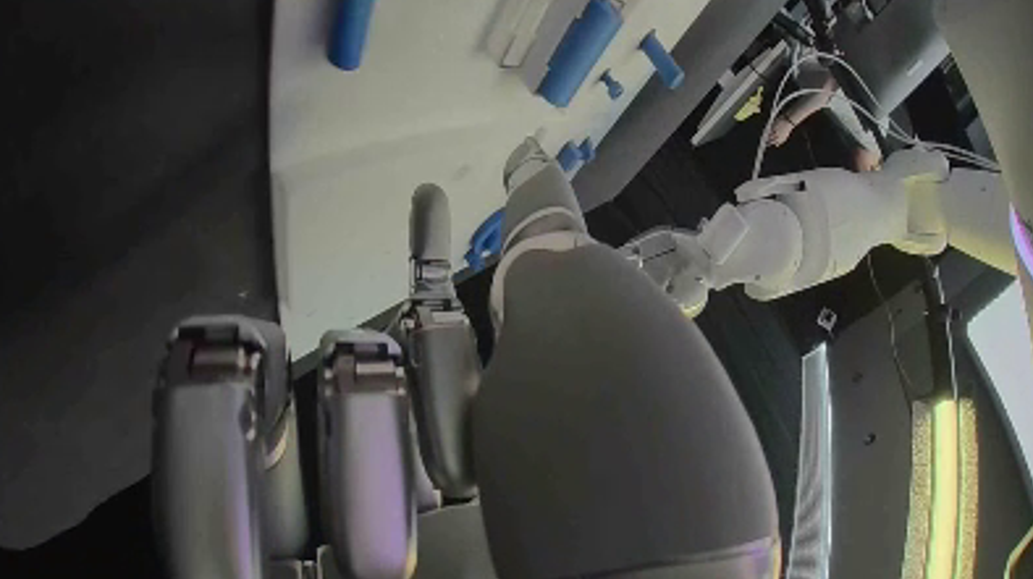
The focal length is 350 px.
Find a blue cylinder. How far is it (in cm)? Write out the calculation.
Position in the image: (599, 22)
Edges: (547, 98), (610, 4)
Size in pixels = √((610 − 547)² + (98 − 4)²) = 113 px
True size ≈ 5.8 cm
Distance from the camera = focal length × true size ÷ size in pixels = 350 × 5.8 ÷ 113 = 18.0 cm
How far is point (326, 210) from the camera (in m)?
0.189
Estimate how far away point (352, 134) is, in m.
0.160
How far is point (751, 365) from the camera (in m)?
1.871
